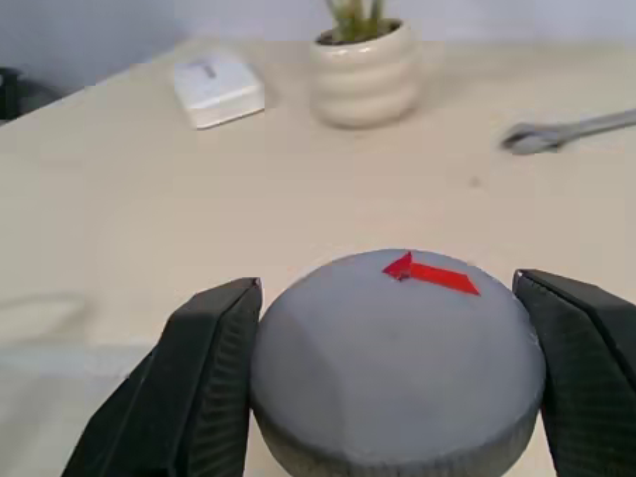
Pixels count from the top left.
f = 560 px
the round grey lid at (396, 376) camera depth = 8 centimeters
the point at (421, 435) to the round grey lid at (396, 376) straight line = 1 centimeter
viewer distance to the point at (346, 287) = 10 centimeters
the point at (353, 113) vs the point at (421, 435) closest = the point at (421, 435)
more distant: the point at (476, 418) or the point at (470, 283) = the point at (470, 283)
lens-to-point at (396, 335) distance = 9 centimeters
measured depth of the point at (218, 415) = 7 centimeters
